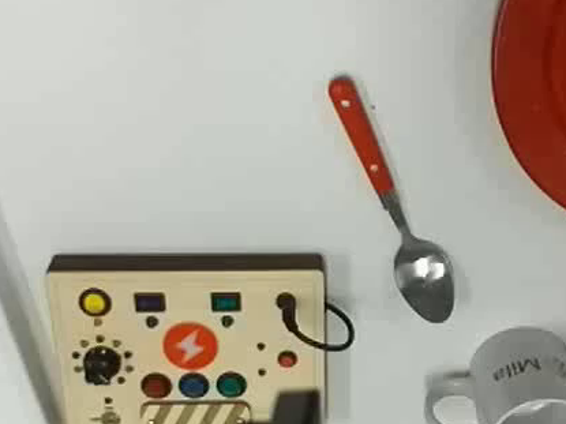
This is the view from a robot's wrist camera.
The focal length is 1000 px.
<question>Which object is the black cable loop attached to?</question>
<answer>The wooden panel with buttons</answer>
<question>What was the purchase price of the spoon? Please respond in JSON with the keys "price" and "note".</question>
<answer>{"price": null, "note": "The price cannot be determined from the photo."}</answer>
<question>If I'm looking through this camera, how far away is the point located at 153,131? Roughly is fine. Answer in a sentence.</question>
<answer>The point located at 153,131 appears at a camera distance of 28 inches.</answer>
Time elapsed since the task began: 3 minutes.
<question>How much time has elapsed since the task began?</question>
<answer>3 minutes</answer>
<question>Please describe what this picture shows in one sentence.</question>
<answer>The picture shows a spoon with a red handle, a wooden panel with colourful buttons and a knob, a light-coloured mug bearing dark lettering, and part of a round red object on a white surface.</answer>
